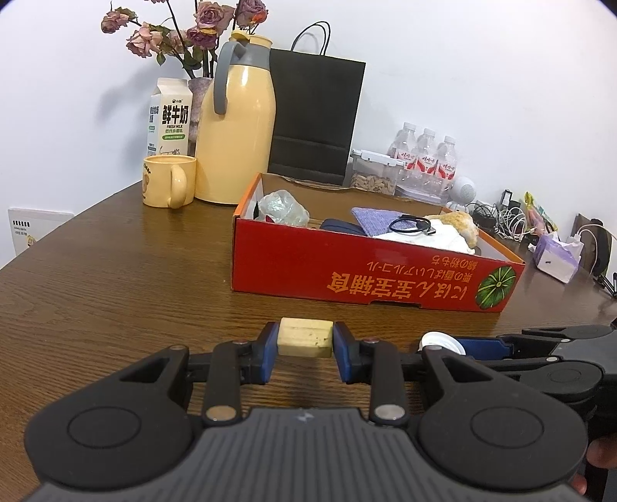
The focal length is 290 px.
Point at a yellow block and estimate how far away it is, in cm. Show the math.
Position in the image: (305, 342)
Opposite edges: (304, 357), (306, 318)
Span in pixels = sqrt((306 - 304)**2 + (357 - 318)**2) = 39 px
Actual span ~ 2.0 cm
Distance from the camera = focal length * actual span / span in pixels = 290 * 2.0 / 39 = 14.9 cm
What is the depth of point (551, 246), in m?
0.471
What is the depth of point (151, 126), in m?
0.485
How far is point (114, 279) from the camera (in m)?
0.233
